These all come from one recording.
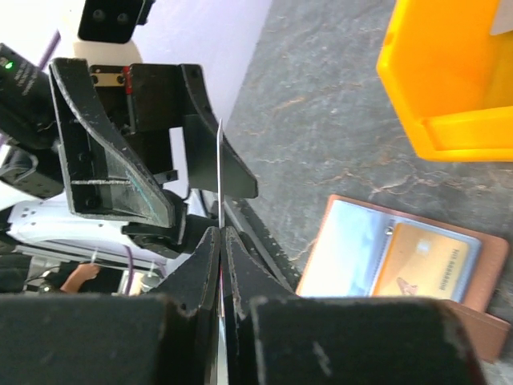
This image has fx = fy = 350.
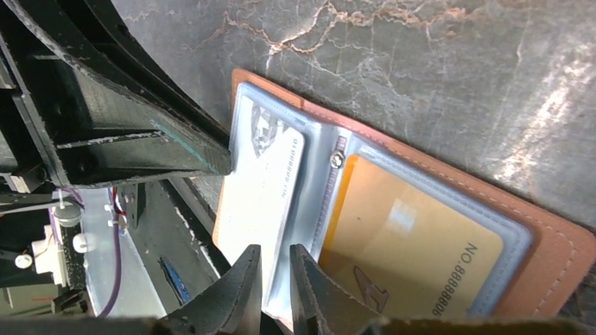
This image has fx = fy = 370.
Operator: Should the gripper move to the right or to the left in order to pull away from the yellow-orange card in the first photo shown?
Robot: left
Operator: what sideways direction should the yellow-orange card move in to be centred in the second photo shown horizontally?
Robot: left
